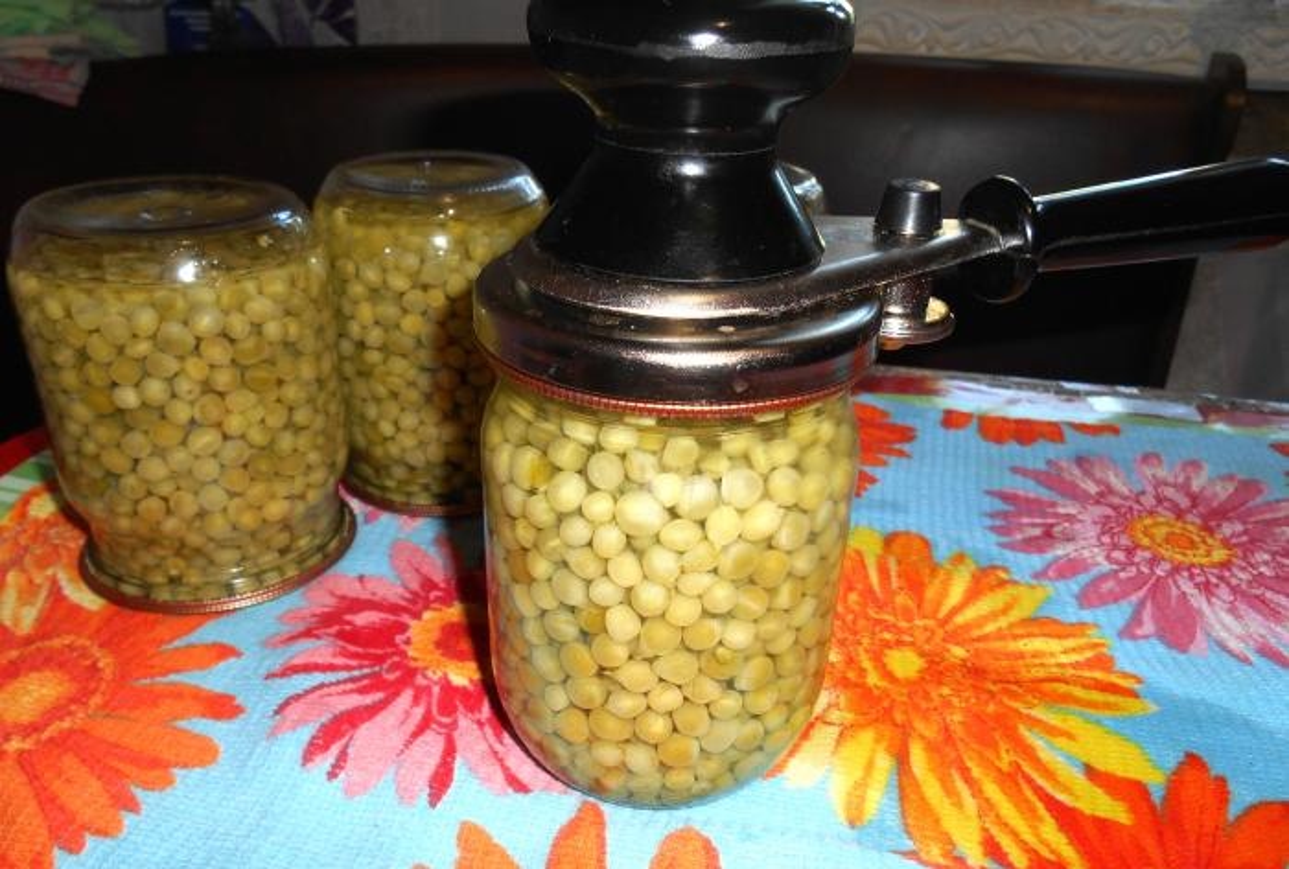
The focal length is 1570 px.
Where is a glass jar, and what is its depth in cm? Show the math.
Pixel: (663, 584)
Edges: (638, 801), (682, 418)
Apparent size = sqrt((682 - 638)^2 + (801 - 418)^2) = 386 px
Real size ≈ 9.1 cm
Distance from the camera = focal length * real size / apparent size = 1570 * 9.1 / 386 = 37.0 cm
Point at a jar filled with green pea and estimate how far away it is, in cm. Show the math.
Pixel: (188, 383)
Edges: (133, 181), (240, 604)
Apparent size = sqrt((240 - 133)^2 + (604 - 181)^2) = 436 px
Real size ≈ 12.5 cm
Distance from the camera = focal length * real size / apparent size = 1570 * 12.5 / 436 = 45.0 cm
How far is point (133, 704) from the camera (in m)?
0.429
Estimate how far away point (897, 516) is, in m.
0.531
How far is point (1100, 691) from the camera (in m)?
0.445
